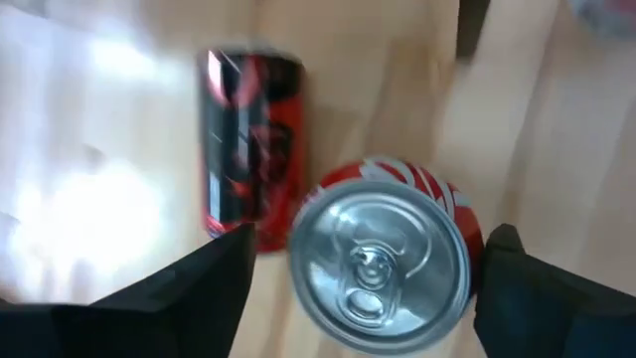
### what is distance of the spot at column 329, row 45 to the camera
214 millimetres.

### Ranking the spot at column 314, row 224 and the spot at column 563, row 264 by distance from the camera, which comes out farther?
The spot at column 563, row 264.

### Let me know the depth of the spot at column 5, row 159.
334 millimetres.

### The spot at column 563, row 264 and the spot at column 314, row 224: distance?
157 millimetres.

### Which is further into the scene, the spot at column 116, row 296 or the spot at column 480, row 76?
The spot at column 480, row 76.

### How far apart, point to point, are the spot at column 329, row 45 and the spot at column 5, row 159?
363 millimetres.

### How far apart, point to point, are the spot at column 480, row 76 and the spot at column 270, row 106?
121 millimetres.

